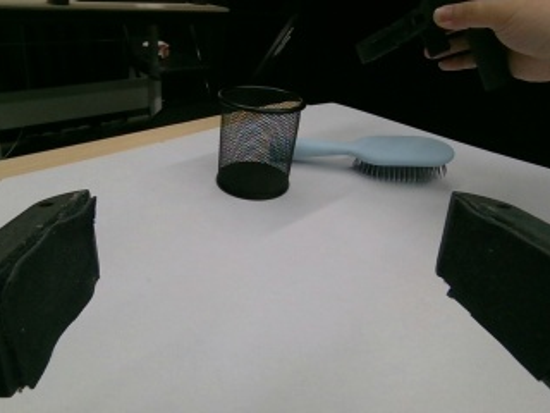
Determine the physical width of the cup seen at 243,176.
1: 3 centimetres
2: 5 centimetres
3: 8 centimetres
4: 2 centimetres
Answer:
3
